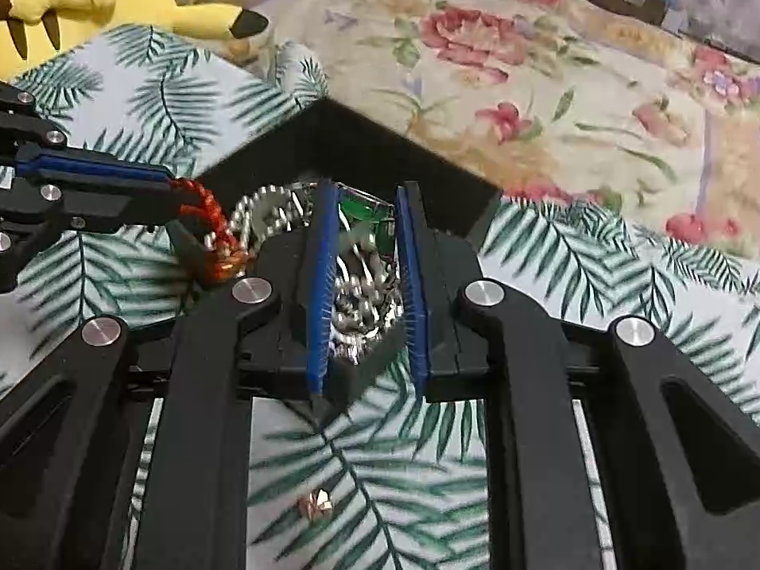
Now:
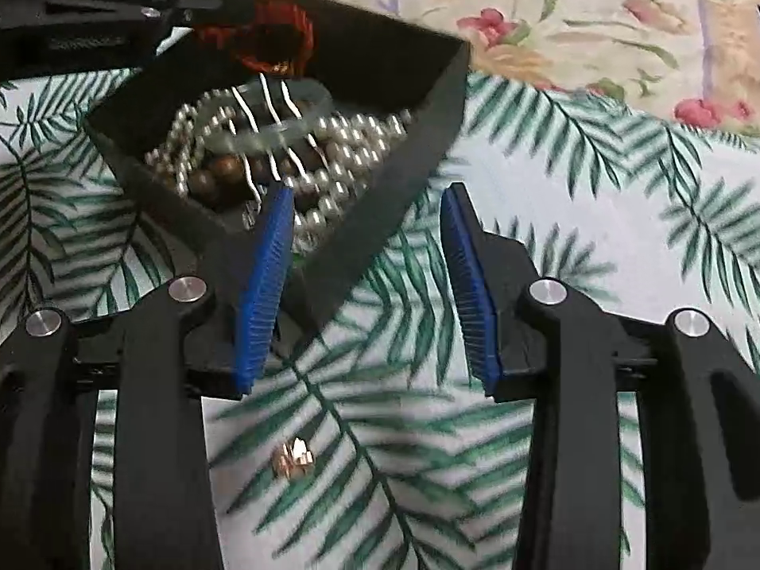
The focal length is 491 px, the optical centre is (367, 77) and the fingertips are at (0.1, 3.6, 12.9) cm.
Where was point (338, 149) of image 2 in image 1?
[378, 261]
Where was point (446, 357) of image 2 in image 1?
[445, 439]
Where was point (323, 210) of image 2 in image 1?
[361, 310]
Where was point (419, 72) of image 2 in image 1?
[453, 205]
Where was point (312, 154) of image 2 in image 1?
[356, 262]
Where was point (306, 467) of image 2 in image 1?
[326, 511]
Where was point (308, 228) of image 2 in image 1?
[348, 324]
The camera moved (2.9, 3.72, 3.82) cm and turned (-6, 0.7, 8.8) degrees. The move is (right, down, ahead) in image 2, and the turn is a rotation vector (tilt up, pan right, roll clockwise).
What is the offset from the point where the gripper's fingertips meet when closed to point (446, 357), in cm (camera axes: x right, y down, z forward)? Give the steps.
Match in image 1: (445, 439)
Lens distortion: too large to triangulate
Depth ≈ 16.1 cm
Right of the camera ≈ 3.0 cm
Down from the camera ≈ 10.5 cm
Offset = (right, down, depth) - fingertips = (3.0, 10.5, 16.1) - (0.1, 3.6, 12.9) = (2.9, 6.9, 3.2) cm
If I closed now, would that point be between the fingertips? no
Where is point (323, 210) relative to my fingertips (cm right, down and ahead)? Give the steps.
Match in image 1: (361, 310)
Lens distortion: too large to triangulate
Depth ≈ 19.7 cm
Right of the camera ≈ -1.8 cm
Down from the camera ≈ 5.5 cm
Offset = (right, down, depth) - fingertips = (-1.8, 5.5, 19.7) - (0.1, 3.6, 12.9) = (-1.9, 1.9, 6.8) cm
If I closed now, would that point be between the fingertips? no
